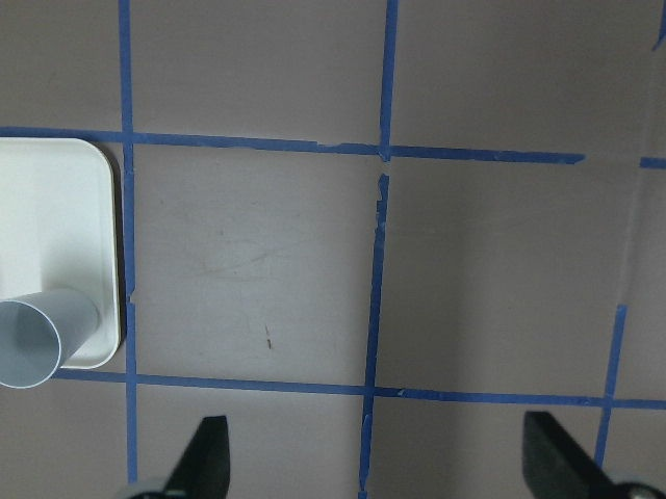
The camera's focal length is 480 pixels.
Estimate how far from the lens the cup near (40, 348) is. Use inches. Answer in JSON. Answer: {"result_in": 17.6}
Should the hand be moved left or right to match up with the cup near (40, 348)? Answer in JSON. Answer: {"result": "left"}
